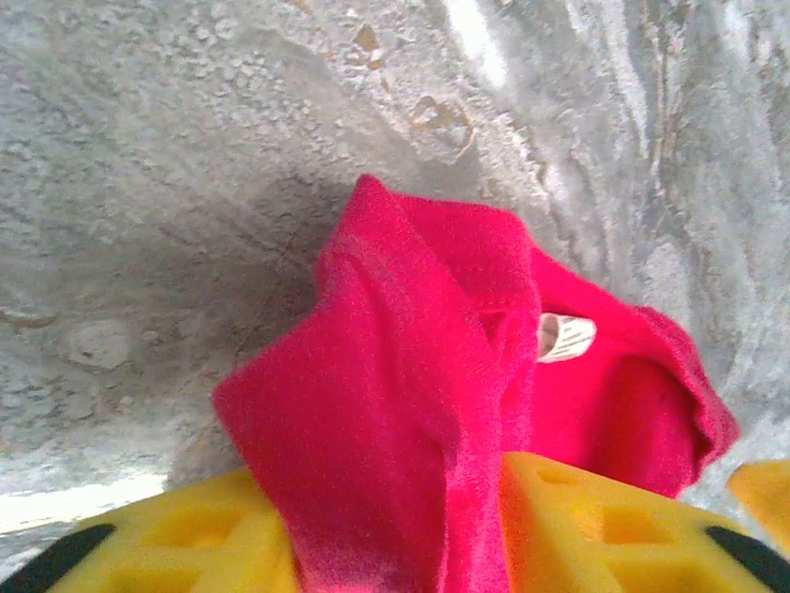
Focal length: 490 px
With the gripper as reference, the white neck tag at (564, 335) sits to the right.
Depth-wise, along the approach, the white neck tag at (564, 335) lies in front of the fingers by 5.2 centimeters.
